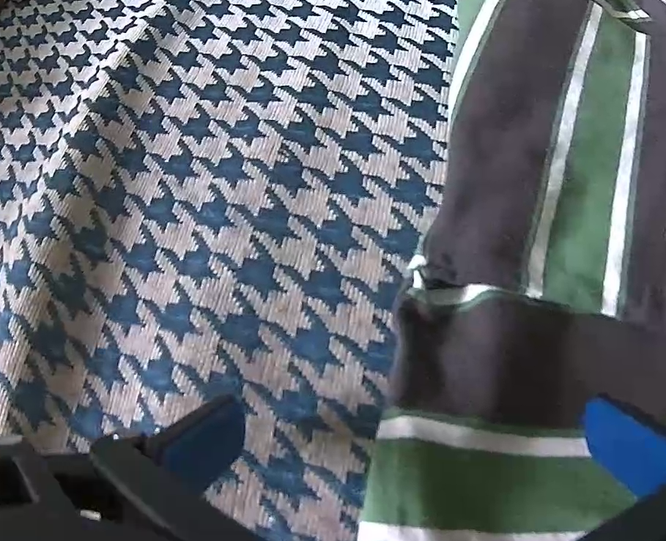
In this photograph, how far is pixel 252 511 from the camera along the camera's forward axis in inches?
5.71

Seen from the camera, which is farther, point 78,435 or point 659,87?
point 659,87

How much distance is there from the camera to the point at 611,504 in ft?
0.440

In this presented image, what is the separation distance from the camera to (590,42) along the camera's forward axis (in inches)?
8.41

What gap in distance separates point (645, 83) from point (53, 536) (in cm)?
26.1

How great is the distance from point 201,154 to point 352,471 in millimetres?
137

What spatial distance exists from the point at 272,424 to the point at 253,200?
82 mm

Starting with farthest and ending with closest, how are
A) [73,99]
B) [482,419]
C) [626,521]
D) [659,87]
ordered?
[73,99], [659,87], [482,419], [626,521]

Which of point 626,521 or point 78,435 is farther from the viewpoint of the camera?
point 78,435

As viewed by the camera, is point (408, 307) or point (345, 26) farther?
point (345, 26)

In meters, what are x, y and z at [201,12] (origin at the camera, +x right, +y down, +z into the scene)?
(-0.075, -0.137, 0.265)

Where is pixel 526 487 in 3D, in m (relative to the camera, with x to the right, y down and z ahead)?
(0.053, 0.063, 0.140)

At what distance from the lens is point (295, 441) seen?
0.156m

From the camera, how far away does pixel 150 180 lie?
0.212m

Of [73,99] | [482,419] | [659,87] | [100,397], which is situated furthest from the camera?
[73,99]

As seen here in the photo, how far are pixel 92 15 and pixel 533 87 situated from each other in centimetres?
25.1

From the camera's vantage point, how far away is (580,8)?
0.218 metres

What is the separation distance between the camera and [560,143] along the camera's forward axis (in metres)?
0.190

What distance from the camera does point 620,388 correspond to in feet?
0.497

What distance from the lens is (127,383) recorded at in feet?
0.558

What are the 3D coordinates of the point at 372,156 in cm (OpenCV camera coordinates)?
(1.5, -4.4, 20.6)

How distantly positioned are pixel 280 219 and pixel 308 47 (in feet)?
0.316

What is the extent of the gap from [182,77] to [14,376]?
5.97 inches
